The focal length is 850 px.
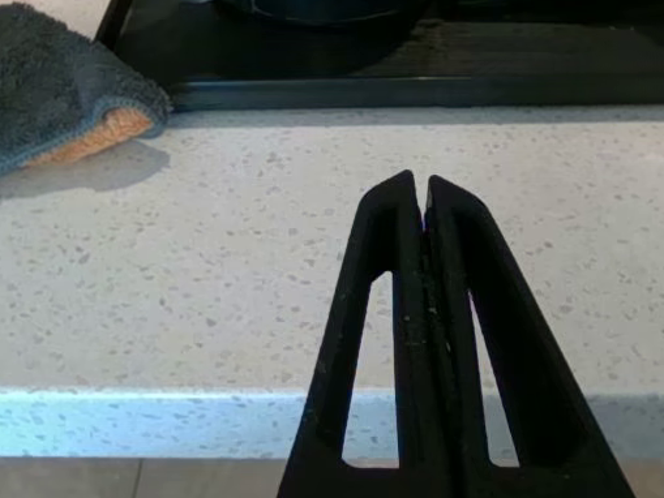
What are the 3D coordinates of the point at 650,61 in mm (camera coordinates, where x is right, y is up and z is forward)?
(164, 97, 432)

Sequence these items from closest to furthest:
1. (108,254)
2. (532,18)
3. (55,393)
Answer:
(55,393) < (108,254) < (532,18)

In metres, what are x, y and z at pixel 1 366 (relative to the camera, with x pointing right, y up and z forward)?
(-0.121, -0.043, 0.311)

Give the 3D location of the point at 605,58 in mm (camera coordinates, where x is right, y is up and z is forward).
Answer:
(142, 99, 436)

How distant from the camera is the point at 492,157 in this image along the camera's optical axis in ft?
1.27

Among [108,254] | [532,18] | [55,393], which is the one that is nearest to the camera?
[55,393]

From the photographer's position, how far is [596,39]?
0.45 meters

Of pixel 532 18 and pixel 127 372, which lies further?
pixel 532 18

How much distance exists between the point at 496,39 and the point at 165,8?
18.8cm

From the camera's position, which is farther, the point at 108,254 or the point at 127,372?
the point at 108,254

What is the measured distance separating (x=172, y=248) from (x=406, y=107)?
13.9cm

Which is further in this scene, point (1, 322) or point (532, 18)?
point (532, 18)

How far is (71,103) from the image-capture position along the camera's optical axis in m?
0.38

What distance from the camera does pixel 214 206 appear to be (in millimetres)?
368

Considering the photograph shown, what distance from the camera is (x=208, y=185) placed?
0.38 meters

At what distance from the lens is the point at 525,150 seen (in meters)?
0.39

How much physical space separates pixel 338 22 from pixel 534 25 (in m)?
0.11

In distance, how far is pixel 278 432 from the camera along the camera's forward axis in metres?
0.31

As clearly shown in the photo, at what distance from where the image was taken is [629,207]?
0.36 meters

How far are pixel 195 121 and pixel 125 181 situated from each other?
0.05m

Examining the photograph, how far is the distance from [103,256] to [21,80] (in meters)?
0.10

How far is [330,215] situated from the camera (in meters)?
0.36

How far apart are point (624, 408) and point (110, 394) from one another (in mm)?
181
